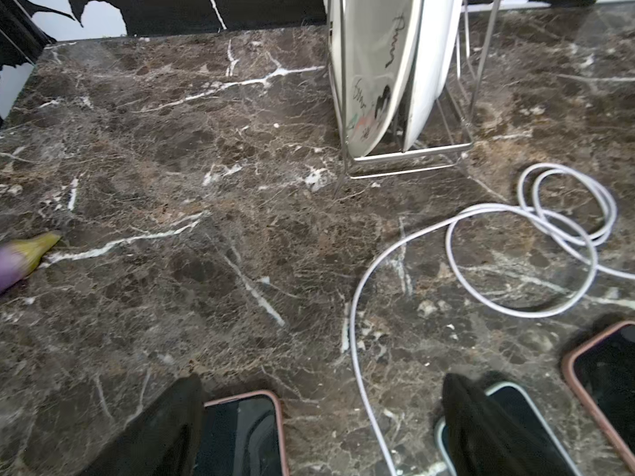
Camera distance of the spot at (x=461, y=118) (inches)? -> Its depth is about 12.9 in.
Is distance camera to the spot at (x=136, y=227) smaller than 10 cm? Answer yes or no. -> no
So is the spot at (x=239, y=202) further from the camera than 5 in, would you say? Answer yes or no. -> yes
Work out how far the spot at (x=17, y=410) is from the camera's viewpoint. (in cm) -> The spot at (x=17, y=410) sits about 24.9 cm away.
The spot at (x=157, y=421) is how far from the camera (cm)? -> That's 7.6 cm.
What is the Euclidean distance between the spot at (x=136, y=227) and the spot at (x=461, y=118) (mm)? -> Roughly 367 mm in a straight line.
